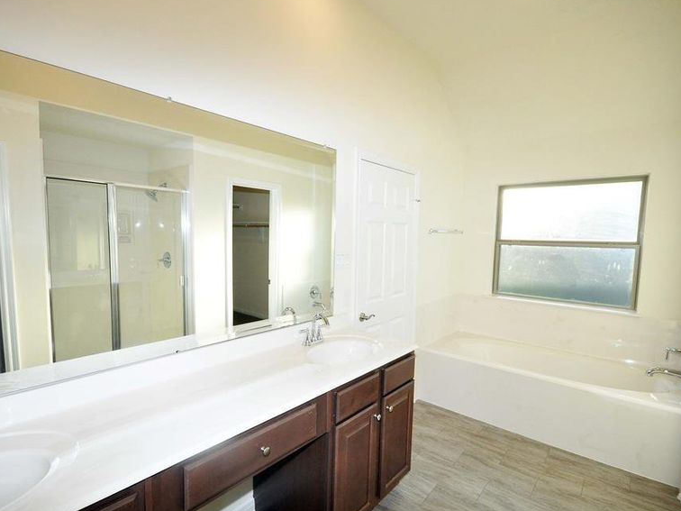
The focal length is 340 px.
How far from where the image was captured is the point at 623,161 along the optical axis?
3.06 metres

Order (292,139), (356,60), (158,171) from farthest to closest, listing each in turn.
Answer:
1. (356,60)
2. (292,139)
3. (158,171)

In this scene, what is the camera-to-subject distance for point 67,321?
114 cm

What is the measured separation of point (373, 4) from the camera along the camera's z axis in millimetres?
2267

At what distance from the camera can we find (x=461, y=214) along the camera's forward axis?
3.84 meters

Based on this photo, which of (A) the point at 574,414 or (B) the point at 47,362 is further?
(A) the point at 574,414

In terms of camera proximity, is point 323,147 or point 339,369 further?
point 323,147

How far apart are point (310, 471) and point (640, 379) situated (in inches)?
113

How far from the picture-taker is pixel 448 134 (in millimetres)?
3425

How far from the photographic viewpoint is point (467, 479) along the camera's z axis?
7.09 ft

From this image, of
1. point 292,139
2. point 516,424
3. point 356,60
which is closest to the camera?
point 292,139

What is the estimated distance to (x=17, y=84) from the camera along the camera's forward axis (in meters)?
0.99

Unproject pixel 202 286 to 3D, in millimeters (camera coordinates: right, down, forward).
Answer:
(-667, 146, 1580)

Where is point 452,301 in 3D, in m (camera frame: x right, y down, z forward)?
(1.23, 0.51, 3.86)

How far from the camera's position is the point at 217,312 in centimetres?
161

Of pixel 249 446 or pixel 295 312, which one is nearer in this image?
pixel 249 446

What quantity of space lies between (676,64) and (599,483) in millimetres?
2814

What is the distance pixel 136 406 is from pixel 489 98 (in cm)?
347

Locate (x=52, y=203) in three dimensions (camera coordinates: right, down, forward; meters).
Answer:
(-0.97, -0.18, 1.08)

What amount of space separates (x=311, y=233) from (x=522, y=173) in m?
2.53

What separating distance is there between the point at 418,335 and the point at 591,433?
1341 millimetres

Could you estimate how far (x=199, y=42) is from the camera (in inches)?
55.2

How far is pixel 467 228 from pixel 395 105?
5.88ft
